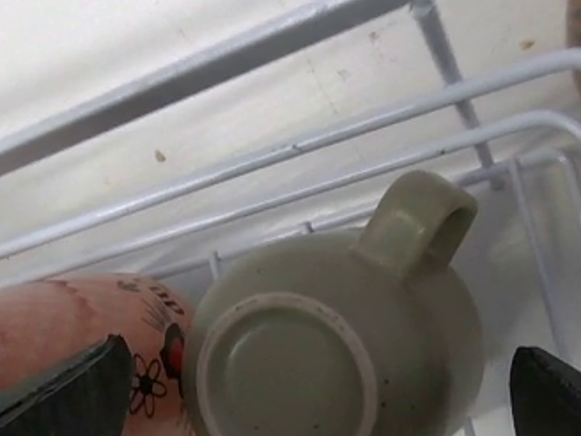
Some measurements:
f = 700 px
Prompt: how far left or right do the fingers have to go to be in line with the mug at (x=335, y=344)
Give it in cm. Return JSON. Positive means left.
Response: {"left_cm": -0.4}

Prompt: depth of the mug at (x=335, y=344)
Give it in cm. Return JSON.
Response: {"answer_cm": 13.4}

